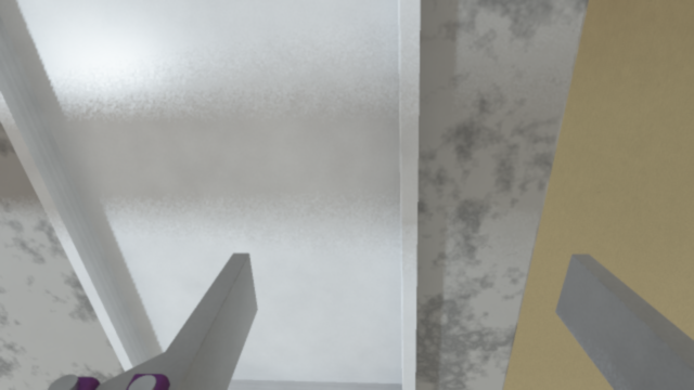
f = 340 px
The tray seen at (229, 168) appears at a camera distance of 18 cm.
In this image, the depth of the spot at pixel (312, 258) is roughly 20 cm.
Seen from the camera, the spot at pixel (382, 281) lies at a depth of 20 cm.
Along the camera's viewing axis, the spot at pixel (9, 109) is 16 cm out.
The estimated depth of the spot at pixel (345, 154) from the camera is 17 cm.
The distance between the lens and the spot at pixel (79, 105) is 17 cm.
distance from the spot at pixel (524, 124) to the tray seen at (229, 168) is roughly 15 cm
